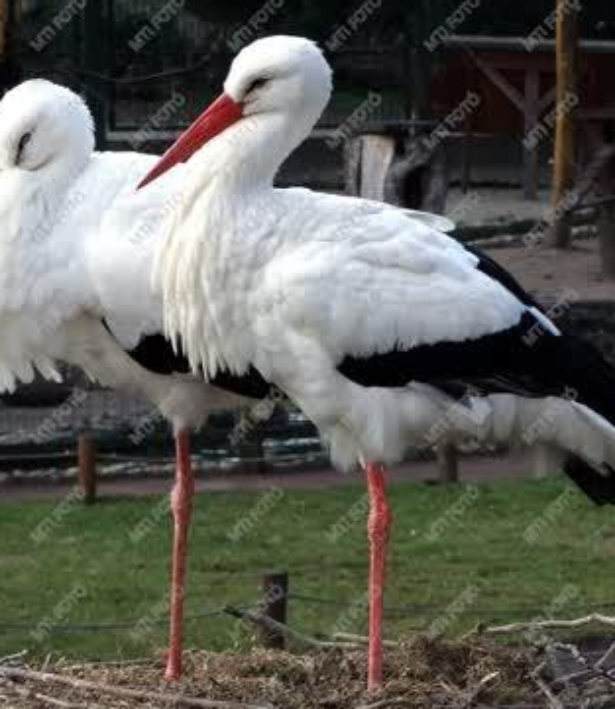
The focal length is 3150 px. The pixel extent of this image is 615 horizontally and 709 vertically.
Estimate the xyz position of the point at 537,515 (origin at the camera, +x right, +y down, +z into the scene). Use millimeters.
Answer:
(1198, 840, 16416)

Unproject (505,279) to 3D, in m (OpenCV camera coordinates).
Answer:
(0.51, -0.19, 8.11)

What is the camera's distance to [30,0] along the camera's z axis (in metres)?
26.2

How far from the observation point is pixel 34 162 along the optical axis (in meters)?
8.64

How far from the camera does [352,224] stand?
7.82 m

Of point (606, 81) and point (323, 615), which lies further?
point (606, 81)

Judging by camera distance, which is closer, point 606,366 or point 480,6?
point 606,366

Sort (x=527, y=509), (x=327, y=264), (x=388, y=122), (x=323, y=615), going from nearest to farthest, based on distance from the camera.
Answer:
(x=327, y=264) → (x=323, y=615) → (x=527, y=509) → (x=388, y=122)

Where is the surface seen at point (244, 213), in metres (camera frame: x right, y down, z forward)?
(-0.15, -0.34, 7.65)

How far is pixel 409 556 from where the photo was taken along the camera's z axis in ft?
50.0

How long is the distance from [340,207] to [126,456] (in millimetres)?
10809

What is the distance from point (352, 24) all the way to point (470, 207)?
196 centimetres

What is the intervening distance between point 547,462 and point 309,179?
60.7ft

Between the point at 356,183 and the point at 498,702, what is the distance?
1391cm

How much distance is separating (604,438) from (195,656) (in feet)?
4.30

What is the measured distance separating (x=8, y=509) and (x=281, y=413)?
3.50 m

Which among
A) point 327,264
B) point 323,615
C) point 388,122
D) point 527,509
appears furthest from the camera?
point 388,122

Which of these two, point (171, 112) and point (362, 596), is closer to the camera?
point (362, 596)

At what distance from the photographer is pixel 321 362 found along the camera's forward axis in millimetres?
7796

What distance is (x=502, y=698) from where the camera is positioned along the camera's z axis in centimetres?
654

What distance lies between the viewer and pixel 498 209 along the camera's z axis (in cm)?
2623

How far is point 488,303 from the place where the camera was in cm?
794

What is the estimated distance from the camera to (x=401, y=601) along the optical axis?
552 inches
